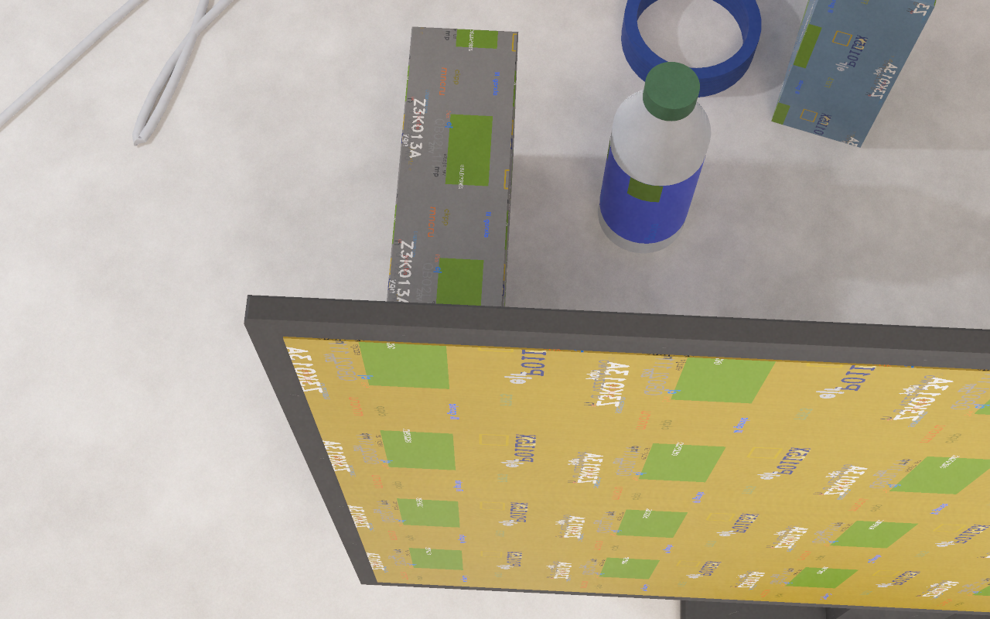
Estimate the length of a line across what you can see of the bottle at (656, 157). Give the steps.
Physical span: about 5.5 cm
Opposite edges: (608, 148), (702, 166)
Apparent span = sqrt((702 - 608)^2 + (166 - 148)^2) = 96 px
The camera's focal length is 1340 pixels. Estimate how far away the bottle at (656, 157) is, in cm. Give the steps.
Distance = focal length * physical span / apparent span = 1340 * 5.5 / 96 = 76.8 cm
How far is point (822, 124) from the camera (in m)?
0.886
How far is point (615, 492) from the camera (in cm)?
47.7
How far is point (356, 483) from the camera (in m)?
0.482
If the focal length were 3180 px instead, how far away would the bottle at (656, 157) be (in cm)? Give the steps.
Distance = focal length * physical span / apparent span = 3180 * 5.5 / 96 = 182.2 cm
